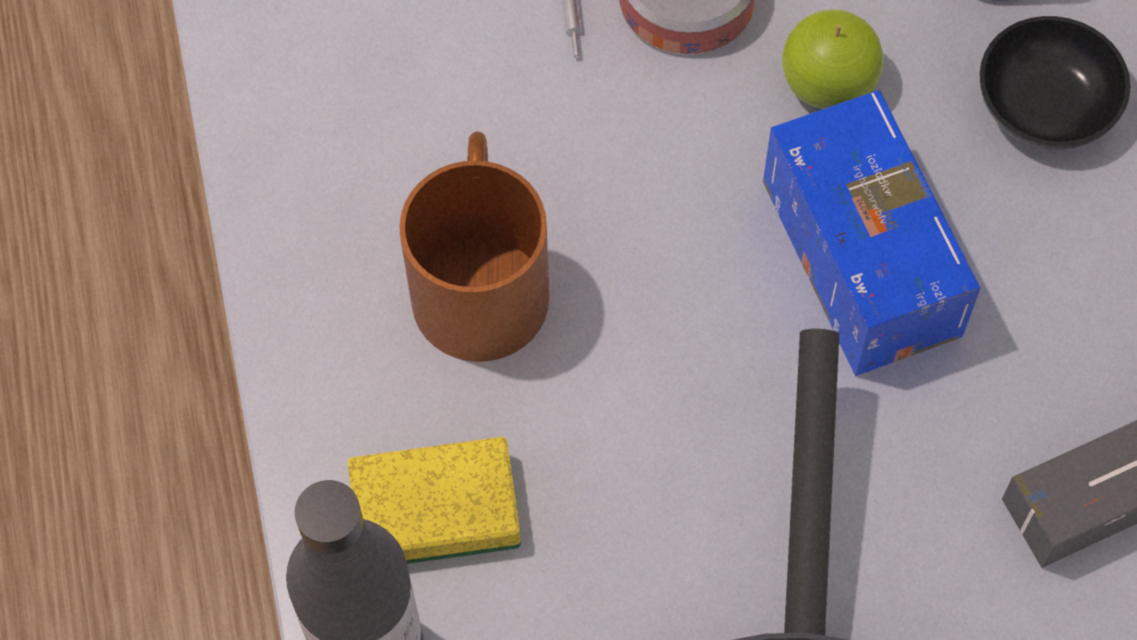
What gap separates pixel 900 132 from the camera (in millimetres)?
1307

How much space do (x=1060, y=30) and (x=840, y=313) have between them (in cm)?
24.1

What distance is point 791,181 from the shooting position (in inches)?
51.50

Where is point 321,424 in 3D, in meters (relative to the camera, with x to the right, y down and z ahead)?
(-0.142, 0.060, 1.309)

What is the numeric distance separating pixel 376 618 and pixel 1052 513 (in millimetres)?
383

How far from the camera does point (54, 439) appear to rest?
2.19 m

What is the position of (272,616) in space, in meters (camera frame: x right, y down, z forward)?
(-0.274, 0.274, 2.114)

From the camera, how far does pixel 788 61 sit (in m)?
1.36

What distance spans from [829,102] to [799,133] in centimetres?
6.3

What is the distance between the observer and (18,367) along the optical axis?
222.0cm

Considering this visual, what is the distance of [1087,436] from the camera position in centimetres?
130.2

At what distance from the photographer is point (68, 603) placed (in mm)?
2121

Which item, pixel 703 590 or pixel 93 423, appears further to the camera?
pixel 93 423

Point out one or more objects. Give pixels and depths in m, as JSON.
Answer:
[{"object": "bottle", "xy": [348, 572], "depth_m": 1.078}, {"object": "bowl", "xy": [1054, 82], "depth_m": 1.394}]

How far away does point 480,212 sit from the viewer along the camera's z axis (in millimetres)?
1323

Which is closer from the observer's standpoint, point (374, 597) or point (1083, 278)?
point (374, 597)

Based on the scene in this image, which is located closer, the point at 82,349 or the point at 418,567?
the point at 418,567

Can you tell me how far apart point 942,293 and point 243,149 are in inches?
16.93
